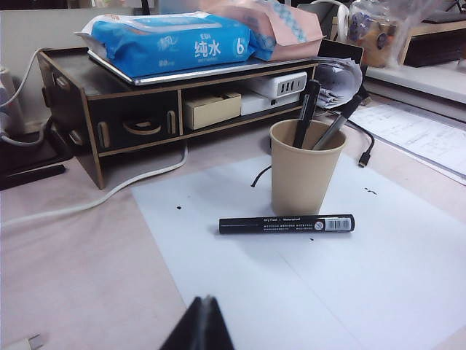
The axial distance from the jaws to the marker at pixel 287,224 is 8 inches.
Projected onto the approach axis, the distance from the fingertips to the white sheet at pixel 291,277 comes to 6 inches.
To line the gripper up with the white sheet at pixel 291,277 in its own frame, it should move 2 inches to the right and 5 inches down.
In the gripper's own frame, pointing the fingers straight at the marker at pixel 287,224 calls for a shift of 2 inches to the right and 5 inches down.
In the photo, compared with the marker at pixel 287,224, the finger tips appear lower.
